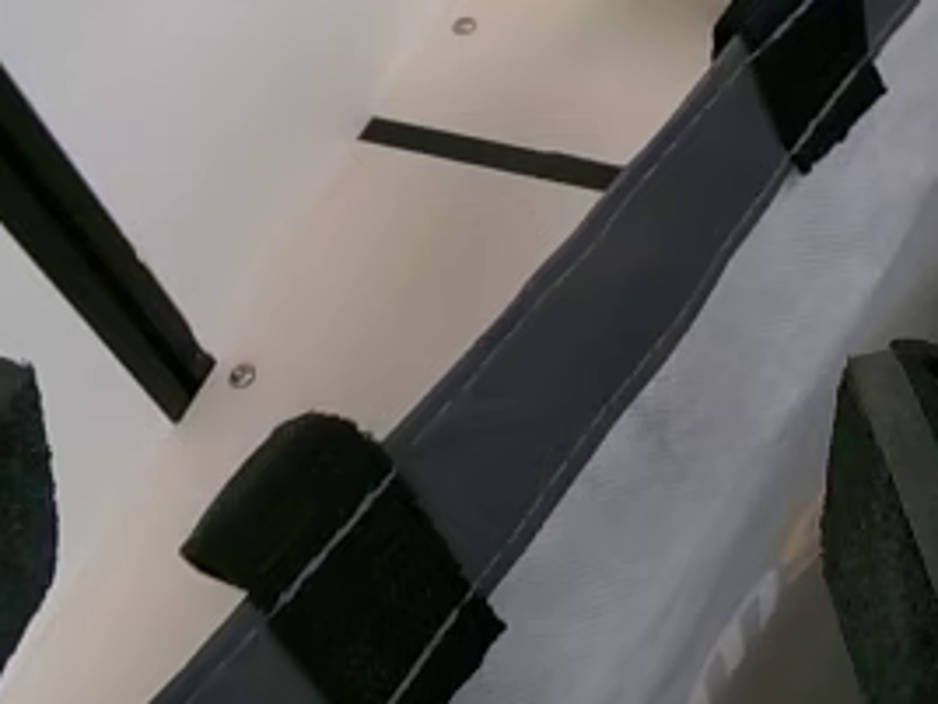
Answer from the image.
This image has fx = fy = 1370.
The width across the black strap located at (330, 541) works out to 25 mm.
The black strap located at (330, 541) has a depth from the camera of 179 mm.
